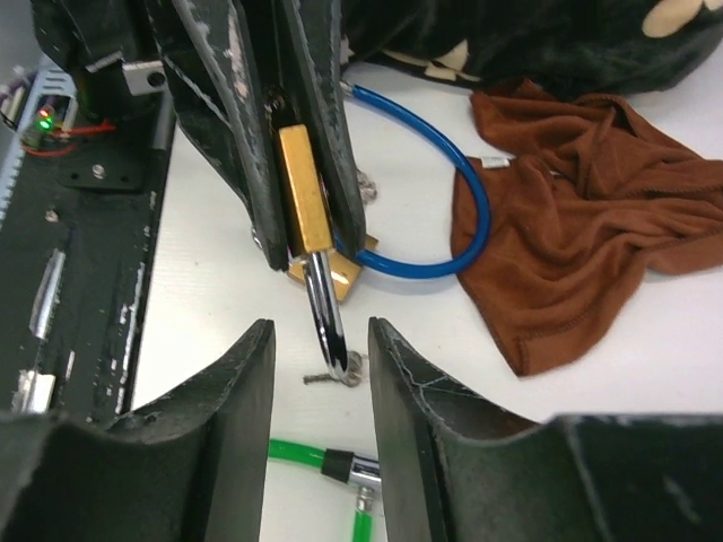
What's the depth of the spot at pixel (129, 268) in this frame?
368 mm, roughly.
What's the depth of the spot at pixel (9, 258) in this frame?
352 mm, roughly.
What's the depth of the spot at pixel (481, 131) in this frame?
500 mm, roughly.
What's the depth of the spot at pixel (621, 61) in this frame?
491 mm, roughly.
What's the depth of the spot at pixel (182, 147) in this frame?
433 mm, roughly.
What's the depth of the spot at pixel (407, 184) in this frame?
458 mm, roughly.
